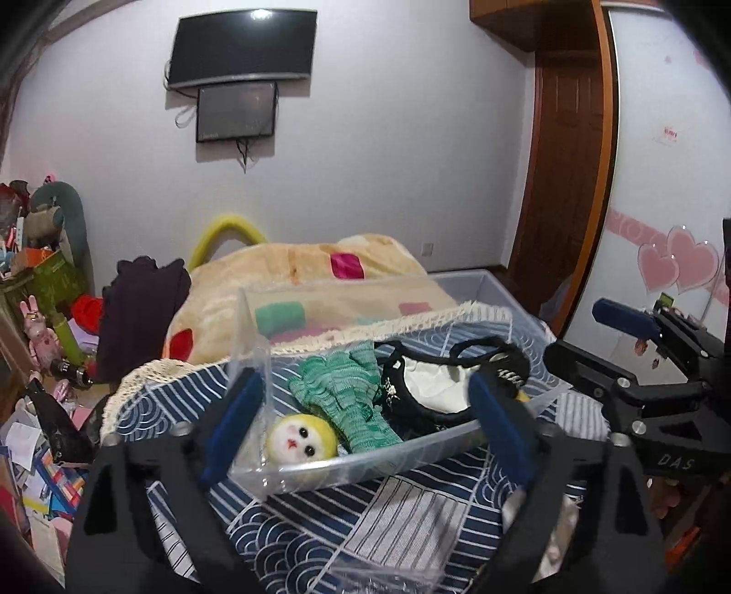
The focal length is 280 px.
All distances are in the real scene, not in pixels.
Can you measure pixel (283, 251) to pixel (454, 230)? approx 153.0 cm
Could you estimate how far pixel (516, 150) is from the camera? The depth is 179.8 cm.
Can you tell how far pixel (454, 230) is from the camera? It's 194.4 cm away.
